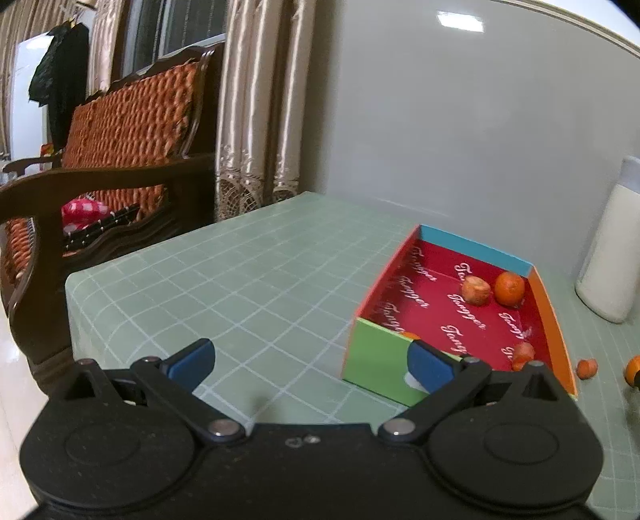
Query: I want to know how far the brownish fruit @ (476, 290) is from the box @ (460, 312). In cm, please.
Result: 3.6 centimetres
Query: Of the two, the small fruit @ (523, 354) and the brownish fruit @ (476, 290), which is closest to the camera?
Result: the small fruit
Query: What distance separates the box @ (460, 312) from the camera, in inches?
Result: 11.6 inches
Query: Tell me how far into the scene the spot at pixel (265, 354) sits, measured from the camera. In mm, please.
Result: 221 millimetres
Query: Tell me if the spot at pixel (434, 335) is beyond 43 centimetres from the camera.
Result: no
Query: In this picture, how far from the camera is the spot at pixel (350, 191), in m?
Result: 0.663 metres
